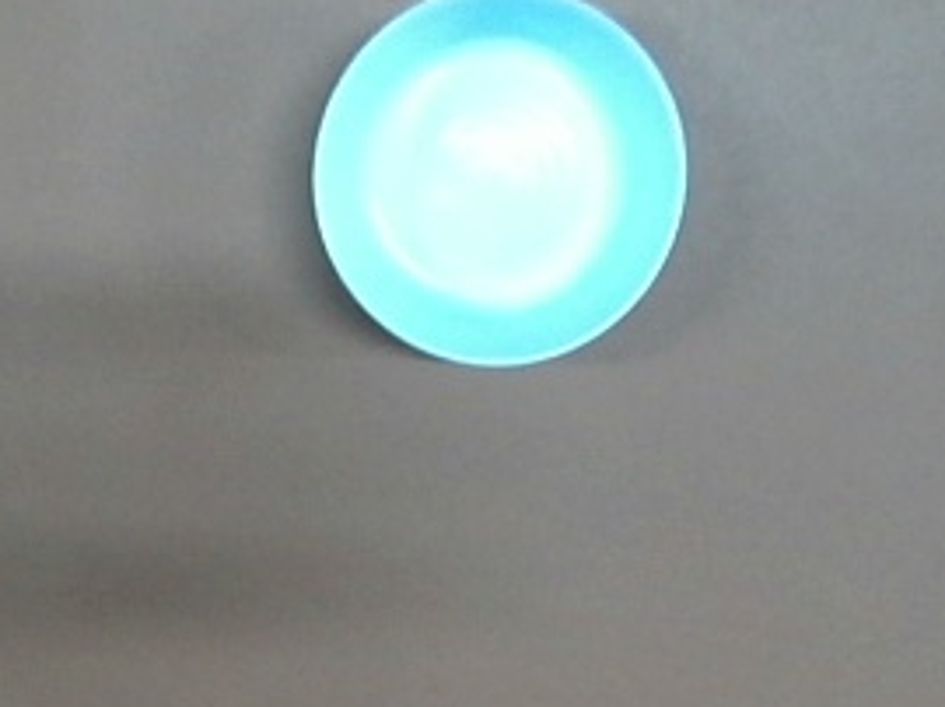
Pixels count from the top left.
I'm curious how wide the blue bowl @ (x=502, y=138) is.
12.2 centimeters
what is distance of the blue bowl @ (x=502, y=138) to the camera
45.9 centimeters
